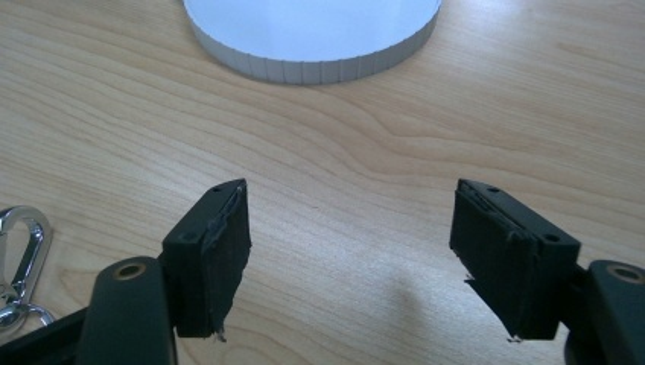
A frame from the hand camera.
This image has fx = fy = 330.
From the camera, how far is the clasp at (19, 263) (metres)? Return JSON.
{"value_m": 0.136}
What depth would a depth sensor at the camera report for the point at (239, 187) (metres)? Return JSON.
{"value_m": 0.090}
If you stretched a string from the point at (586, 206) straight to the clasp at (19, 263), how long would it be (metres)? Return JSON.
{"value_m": 0.245}
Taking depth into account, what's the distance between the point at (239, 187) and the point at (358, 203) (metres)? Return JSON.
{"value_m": 0.070}
